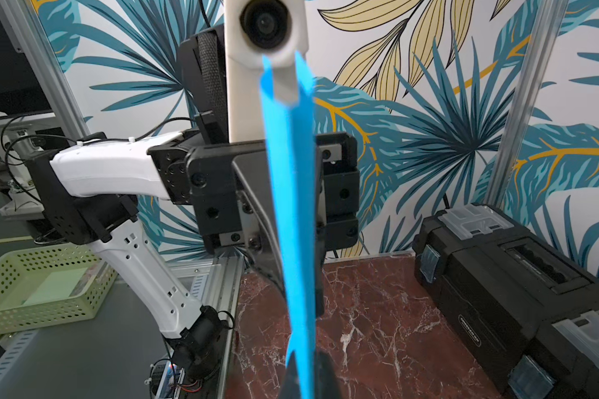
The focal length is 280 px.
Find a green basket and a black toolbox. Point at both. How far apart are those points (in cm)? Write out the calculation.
Green basket: pixel (24, 294), depth ≈ 75.8 cm
Black toolbox: pixel (547, 299), depth ≈ 44.7 cm
Offset across the image ≈ 115.1 cm
Depth offset = 75.8 − 44.7 = 31.1 cm
Straight-line distance = √(offset across the image² + depth offset²) = √(115.1² + 31.1²) = 119.2 cm
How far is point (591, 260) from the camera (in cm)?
56.1
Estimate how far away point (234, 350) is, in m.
0.611
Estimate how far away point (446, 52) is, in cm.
60.9
